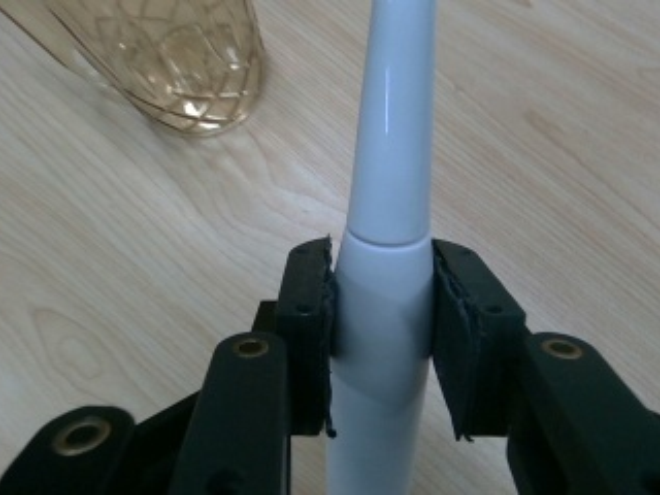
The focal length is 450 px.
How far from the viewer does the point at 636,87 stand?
218 millimetres

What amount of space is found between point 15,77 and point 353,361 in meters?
0.26

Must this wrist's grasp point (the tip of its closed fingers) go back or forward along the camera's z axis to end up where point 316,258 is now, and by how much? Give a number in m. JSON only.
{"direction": "back", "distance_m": 0.019}

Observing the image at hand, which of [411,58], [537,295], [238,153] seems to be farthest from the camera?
[238,153]

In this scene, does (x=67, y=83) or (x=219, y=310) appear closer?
(x=219, y=310)

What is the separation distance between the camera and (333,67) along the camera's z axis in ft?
0.76

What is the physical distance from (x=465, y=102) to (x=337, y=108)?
0.06 meters

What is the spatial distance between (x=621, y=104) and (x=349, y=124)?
0.14 m

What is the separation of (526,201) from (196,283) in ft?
0.52

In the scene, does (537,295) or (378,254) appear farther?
(537,295)

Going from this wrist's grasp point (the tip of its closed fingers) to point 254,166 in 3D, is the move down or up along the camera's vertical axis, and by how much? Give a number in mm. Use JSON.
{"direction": "up", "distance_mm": 47}

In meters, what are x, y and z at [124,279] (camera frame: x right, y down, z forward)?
(-0.097, 0.015, 0.213)

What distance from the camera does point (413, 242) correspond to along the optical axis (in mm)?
86

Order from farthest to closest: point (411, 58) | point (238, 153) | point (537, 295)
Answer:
1. point (238, 153)
2. point (537, 295)
3. point (411, 58)

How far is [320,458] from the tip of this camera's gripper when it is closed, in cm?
11.0

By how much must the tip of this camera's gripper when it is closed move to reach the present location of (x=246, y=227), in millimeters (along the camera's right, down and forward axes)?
(-51, -16, 102)

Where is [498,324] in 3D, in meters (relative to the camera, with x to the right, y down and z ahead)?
(0.027, 0.013, 0.072)

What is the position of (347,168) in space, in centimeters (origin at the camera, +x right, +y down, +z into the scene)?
(0.9, -3.9, 21.8)

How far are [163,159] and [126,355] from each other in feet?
0.31

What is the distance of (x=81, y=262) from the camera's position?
0.708 feet

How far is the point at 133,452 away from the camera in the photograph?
0.192 feet

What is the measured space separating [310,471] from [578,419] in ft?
0.50

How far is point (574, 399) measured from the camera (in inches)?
2.28

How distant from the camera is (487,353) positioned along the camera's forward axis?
0.240 ft

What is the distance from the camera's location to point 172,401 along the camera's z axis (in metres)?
0.20

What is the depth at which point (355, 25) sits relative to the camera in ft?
0.78

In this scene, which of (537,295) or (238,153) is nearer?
(537,295)
